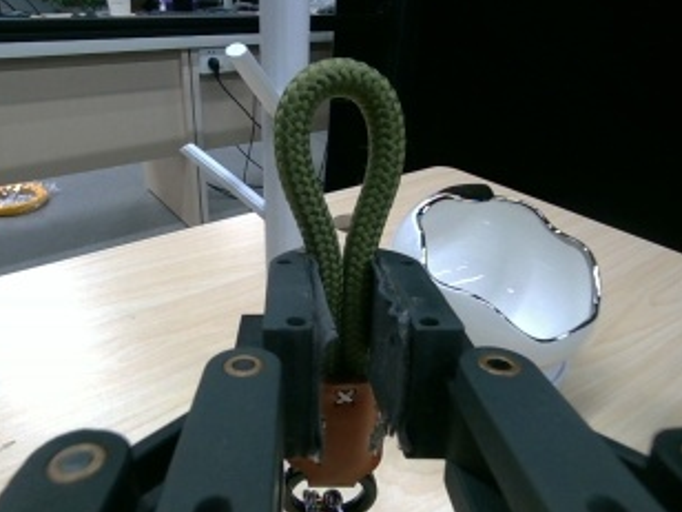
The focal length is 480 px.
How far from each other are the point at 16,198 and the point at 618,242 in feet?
7.136

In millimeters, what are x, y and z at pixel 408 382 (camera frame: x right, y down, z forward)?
(11, 20, 78)

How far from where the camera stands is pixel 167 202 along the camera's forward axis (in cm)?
198.6

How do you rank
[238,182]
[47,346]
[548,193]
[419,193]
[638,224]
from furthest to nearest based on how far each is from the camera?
[548,193] > [638,224] > [419,193] > [47,346] > [238,182]

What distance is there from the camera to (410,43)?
1355 mm

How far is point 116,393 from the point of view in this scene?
30.1 centimetres

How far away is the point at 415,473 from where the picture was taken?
27.3cm

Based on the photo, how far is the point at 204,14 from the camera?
1488 millimetres

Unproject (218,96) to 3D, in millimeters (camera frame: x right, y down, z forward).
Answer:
(-427, -552, 1631)

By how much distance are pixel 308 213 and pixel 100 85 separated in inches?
61.68

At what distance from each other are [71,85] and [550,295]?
145.8cm

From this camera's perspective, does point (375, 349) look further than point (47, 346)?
No

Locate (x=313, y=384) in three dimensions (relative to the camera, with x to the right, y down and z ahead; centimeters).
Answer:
(-0.5, 2.0, 7.7)

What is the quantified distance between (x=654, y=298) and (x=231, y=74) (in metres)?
1.485

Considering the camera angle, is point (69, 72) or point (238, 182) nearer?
point (238, 182)

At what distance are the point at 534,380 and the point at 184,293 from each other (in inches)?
14.72

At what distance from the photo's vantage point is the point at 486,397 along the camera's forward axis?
2.54 inches

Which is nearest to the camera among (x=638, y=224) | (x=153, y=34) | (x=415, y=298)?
(x=415, y=298)

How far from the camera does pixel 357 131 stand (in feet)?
4.844

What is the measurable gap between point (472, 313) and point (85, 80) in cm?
147.3

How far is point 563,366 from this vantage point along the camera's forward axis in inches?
13.37

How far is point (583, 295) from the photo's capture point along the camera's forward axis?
320 mm

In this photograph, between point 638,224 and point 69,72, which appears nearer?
point 638,224
